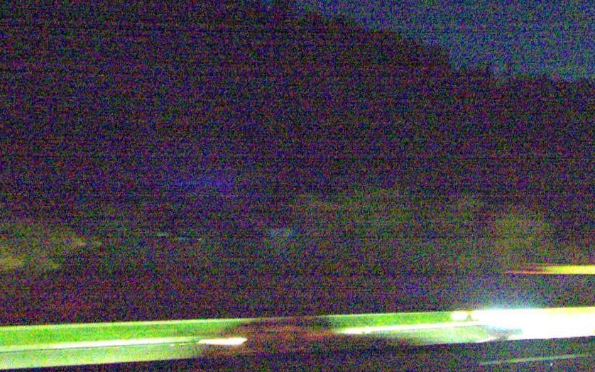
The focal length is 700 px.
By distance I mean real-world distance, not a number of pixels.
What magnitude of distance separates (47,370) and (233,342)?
25.2 inches

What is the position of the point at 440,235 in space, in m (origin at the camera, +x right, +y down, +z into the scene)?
(7.13, 2.34, 34.06)

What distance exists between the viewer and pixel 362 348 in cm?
281

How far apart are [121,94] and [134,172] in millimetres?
8528

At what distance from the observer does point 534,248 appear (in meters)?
34.6

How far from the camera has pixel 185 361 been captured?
8.08 feet

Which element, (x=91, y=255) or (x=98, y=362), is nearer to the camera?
(x=98, y=362)

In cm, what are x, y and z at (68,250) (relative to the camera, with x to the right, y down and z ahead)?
(-783, 219, 2505)

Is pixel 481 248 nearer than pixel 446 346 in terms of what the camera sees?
No

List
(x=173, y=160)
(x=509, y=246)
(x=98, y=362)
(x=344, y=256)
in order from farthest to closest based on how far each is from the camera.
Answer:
(x=173, y=160)
(x=509, y=246)
(x=344, y=256)
(x=98, y=362)

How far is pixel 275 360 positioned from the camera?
2.51m

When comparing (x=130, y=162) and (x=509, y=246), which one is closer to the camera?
(x=509, y=246)

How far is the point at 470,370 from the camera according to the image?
9.28ft

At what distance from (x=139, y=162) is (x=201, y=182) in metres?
7.07

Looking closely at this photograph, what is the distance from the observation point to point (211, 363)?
8.13ft

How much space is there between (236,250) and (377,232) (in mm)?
6240

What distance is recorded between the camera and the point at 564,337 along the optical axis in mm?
3187

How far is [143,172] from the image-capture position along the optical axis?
81.0 metres

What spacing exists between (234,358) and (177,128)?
78.9 metres

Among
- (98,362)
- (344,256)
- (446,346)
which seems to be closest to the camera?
(98,362)

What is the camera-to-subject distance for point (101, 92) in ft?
268

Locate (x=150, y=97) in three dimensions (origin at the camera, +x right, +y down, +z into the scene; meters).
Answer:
(-16.34, -9.42, 83.07)

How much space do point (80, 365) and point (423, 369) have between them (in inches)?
50.5
